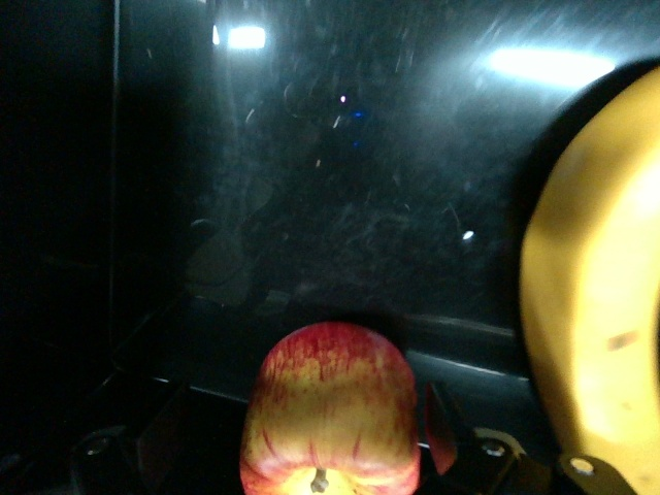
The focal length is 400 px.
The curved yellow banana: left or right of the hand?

For the curved yellow banana, it's right.

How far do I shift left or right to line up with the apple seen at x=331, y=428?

Something like 1.0 centimetres right.

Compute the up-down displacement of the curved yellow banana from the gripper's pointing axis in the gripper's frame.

Shift 6.0 centimetres up to line up.

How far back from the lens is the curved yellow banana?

Depth: 12.0 centimetres.

